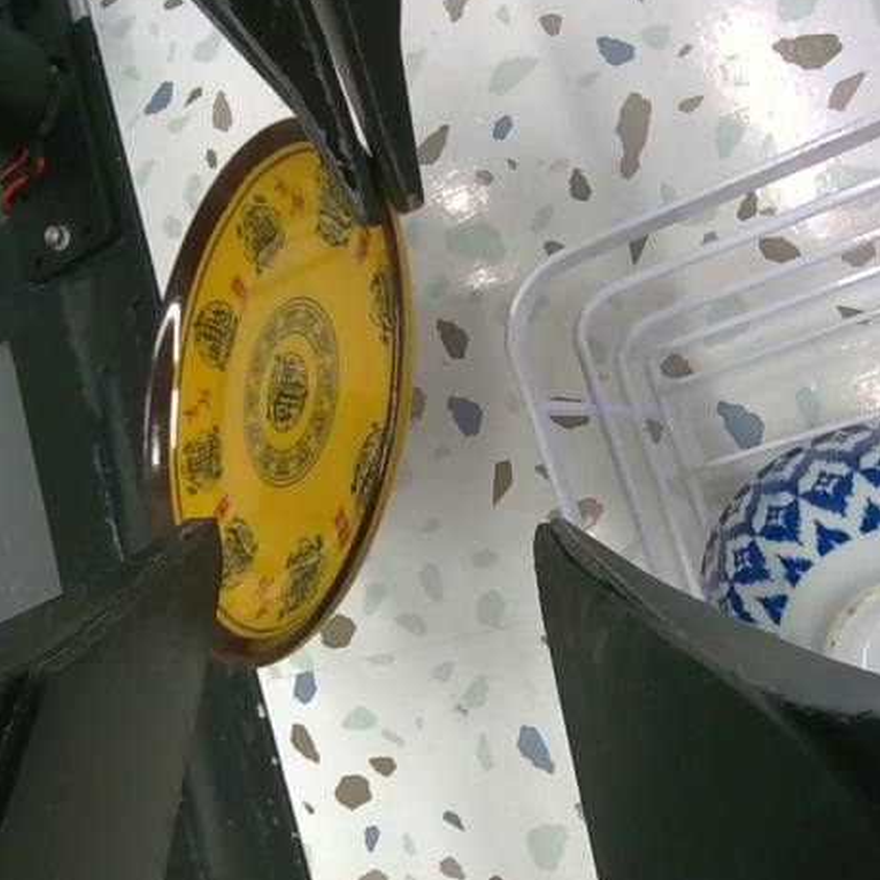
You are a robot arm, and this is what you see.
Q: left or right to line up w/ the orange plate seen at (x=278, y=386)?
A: Left
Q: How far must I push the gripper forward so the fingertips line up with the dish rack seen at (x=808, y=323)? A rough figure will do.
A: 112mm
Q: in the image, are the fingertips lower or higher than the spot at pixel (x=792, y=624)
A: Higher
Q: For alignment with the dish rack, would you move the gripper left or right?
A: Right
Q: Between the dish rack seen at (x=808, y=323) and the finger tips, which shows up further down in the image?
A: The finger tips
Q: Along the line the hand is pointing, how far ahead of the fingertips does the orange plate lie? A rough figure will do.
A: 76mm
